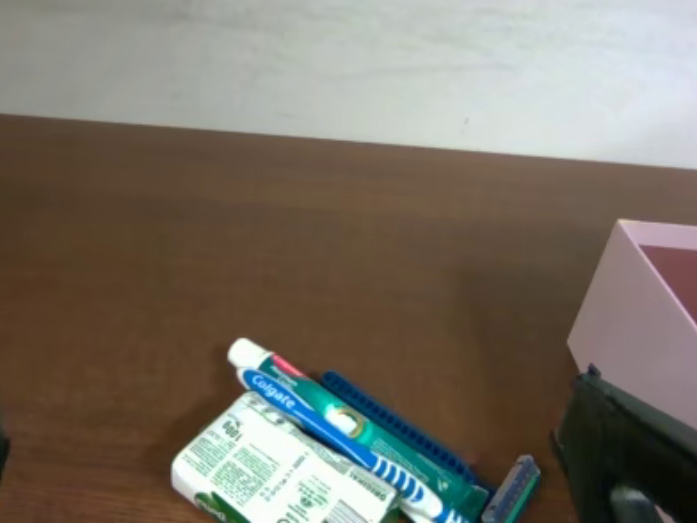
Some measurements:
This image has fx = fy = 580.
find the forward offset of the toothpaste tube near (393,458) from the fingertips along the gripper's pointing direction
(Unit: millimeters) Answer: 117 mm.
vertical offset, wrist-cam image, gripper line to the toothpaste tube near (393,458)
(Unit: millimeters) Answer: Down 150 mm.
does the tool need to go right to center on the toothpaste tube near (393,458) Answer: Yes.
